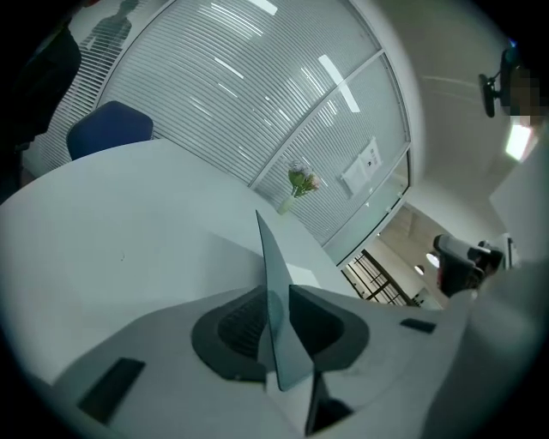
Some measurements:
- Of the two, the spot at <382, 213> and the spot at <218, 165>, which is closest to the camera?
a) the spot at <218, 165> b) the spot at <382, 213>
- a
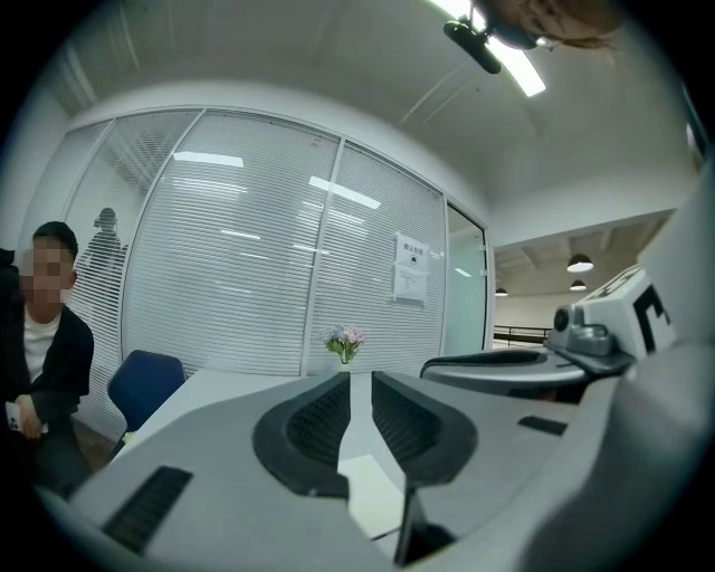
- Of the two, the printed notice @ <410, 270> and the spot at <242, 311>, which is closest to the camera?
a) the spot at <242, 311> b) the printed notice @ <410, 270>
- a
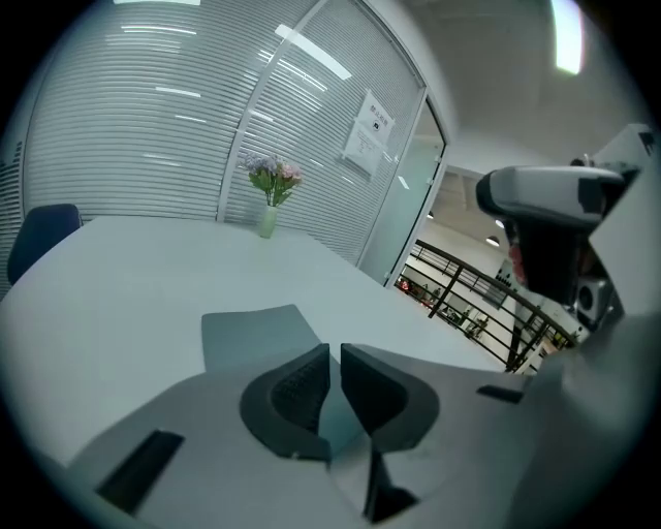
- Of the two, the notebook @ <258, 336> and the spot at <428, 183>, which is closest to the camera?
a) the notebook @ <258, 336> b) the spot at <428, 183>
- a
